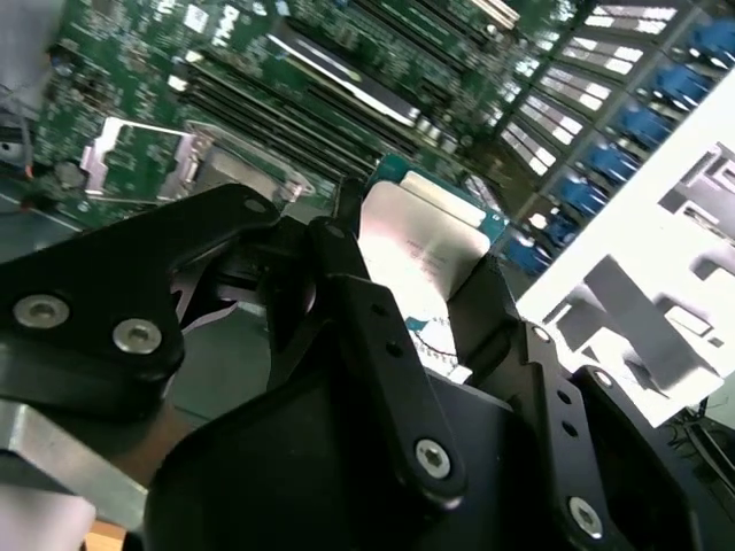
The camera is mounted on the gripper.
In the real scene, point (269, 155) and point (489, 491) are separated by 12 inches, point to point.
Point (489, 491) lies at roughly 3 inches from the camera.
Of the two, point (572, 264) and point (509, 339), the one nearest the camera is point (509, 339).
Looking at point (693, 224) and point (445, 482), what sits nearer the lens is point (445, 482).
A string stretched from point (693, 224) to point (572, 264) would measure 10 inches.
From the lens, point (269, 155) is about 13 inches away.
